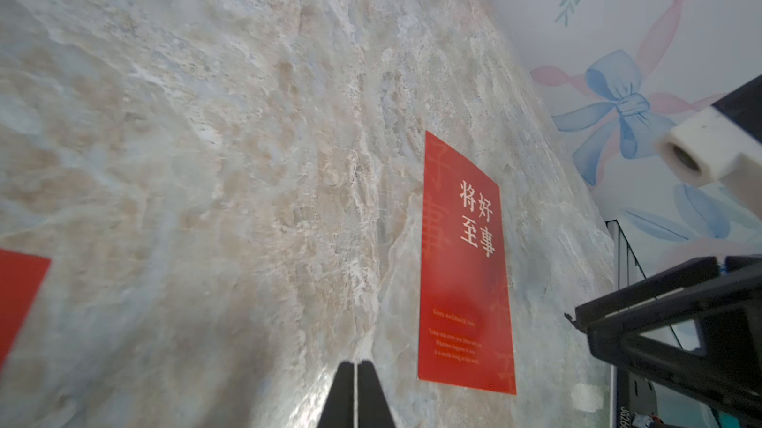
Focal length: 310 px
**Question:** left/right distance from the fingertips to the red card at <464, 309>
A. right by 6.5 centimeters
B. left by 6.5 centimeters
**Answer:** A.

**Question:** From the tips of the fingers, how far forward along the approach axis is the red card at <464, 309>?
A. 7.9 centimeters
B. 5.2 centimeters
C. 18.0 centimeters
D. 11.9 centimeters
**Answer:** A.

